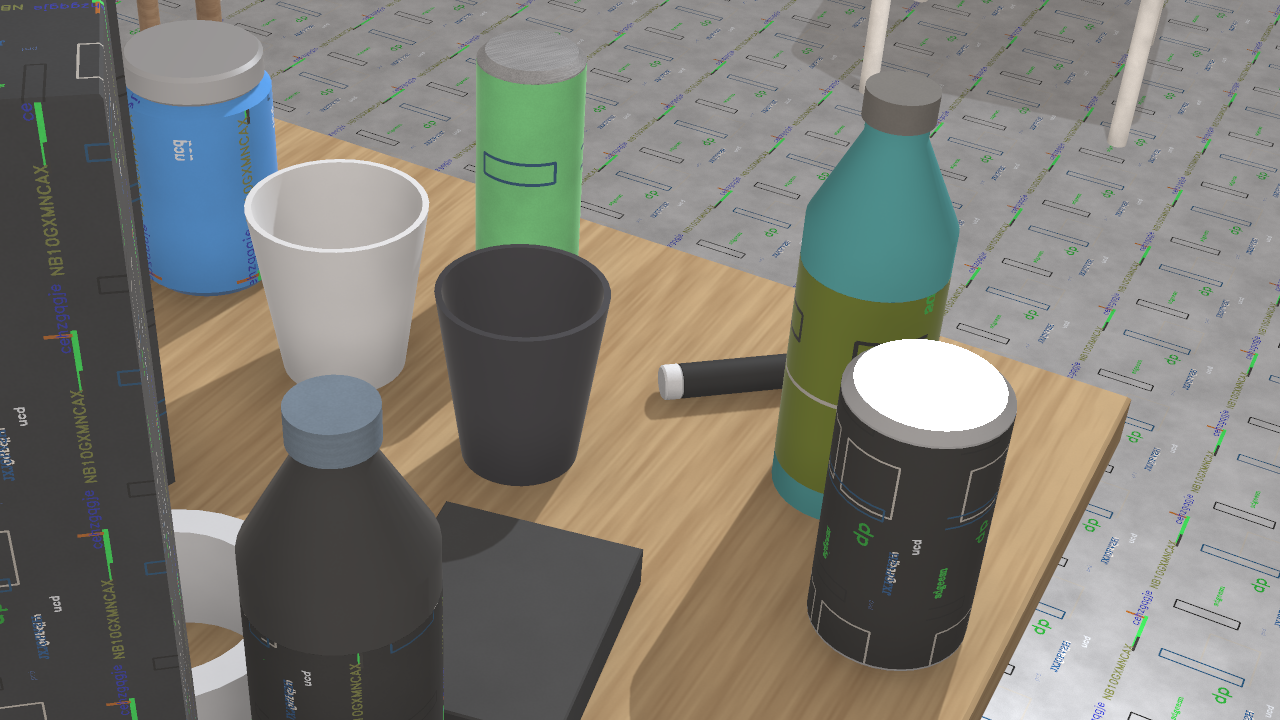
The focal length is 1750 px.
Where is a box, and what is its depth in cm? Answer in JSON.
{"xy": [527, 614], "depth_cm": 68.6}
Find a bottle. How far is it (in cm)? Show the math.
Position in the image: (864, 270)
Edges: (796, 286), (944, 307)
Span in the image = sqrt((944 - 796)**2 + (307 - 286)**2) = 149 px
Real span ~ 6.1 cm
Depth = focal length * real span / span in the image = 1750 * 6.1 / 149 = 71.6 cm
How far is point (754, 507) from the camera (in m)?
0.780
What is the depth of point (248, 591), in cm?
54.4
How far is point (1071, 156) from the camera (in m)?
2.558
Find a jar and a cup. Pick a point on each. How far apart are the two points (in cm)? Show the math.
Jar: pixel (199, 150), depth ~ 83.5 cm
Cup: pixel (521, 377), depth ~ 73.7 cm
Gap across the image ~ 19.3 cm
Depth gap = 83.5 - 73.7 = 9.8 cm
Straight-line distance = sqrt(gap across the image**2 + depth gap**2) = sqrt(19.3**2 + 9.8**2) = 21.6 cm
